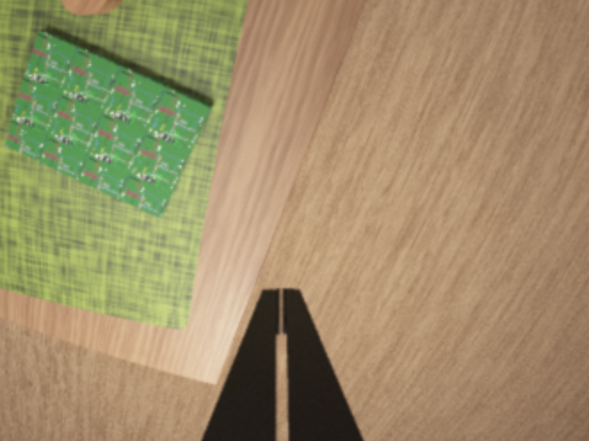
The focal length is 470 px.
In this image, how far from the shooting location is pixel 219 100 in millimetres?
463

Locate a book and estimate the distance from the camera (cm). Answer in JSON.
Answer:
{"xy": [105, 123], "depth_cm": 45.1}

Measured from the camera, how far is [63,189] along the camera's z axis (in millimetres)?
495

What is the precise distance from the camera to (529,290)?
167.8 cm

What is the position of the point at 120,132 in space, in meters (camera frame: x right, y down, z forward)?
(-0.181, -0.091, 0.457)

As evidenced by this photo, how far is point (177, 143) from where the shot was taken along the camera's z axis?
0.466m

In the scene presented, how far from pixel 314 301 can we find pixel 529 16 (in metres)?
1.187

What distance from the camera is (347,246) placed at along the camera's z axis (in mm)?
1534

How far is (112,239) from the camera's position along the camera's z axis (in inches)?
20.74

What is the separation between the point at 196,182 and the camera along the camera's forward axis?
502 mm

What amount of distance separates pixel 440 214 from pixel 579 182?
561 mm

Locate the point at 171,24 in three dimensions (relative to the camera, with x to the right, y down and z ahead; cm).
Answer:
(-12.1, -19.4, 42.5)

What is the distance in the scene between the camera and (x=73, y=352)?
169.3 cm
